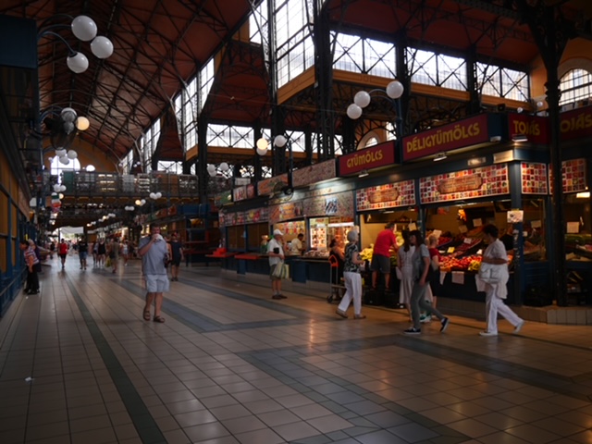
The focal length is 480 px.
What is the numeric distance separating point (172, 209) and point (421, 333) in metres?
24.3

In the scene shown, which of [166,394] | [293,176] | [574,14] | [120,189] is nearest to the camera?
[166,394]

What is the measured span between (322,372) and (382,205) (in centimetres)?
675

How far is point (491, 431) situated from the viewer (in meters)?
3.54

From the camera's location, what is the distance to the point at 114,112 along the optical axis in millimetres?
43125

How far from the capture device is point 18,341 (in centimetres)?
704

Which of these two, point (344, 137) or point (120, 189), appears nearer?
point (344, 137)

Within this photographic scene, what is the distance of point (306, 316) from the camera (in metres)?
8.77

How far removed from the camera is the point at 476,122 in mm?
8305

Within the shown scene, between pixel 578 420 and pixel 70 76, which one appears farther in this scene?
pixel 70 76

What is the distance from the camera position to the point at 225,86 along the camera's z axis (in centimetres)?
2898

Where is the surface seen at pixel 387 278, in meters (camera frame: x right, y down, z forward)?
(1.88, 1.17, 9.95)

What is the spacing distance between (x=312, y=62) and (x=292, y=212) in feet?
22.9

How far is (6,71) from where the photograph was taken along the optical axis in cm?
576

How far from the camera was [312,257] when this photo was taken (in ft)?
44.6

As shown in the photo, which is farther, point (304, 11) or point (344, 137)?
point (344, 137)

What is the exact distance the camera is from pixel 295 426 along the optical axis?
3699mm

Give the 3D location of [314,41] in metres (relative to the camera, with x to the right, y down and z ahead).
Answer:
(0.65, -6.52, 17.41)

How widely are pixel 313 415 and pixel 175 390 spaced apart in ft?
4.79

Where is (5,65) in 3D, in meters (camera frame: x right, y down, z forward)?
(-3.05, -1.64, 5.06)

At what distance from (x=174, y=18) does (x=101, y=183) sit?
13.9 metres

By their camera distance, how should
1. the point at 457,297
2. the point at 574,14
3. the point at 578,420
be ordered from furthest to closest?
the point at 574,14 → the point at 457,297 → the point at 578,420

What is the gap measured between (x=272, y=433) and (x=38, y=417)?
6.54 ft
